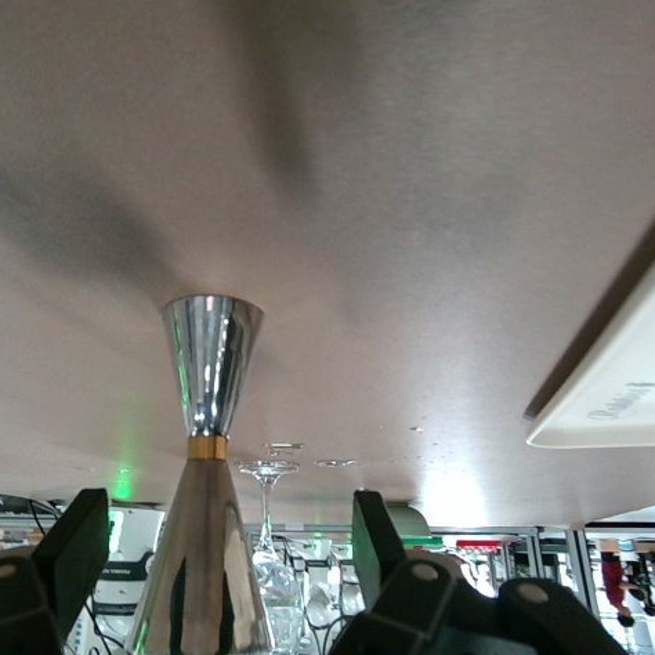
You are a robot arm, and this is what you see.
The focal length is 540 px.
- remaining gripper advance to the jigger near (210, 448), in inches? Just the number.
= 1
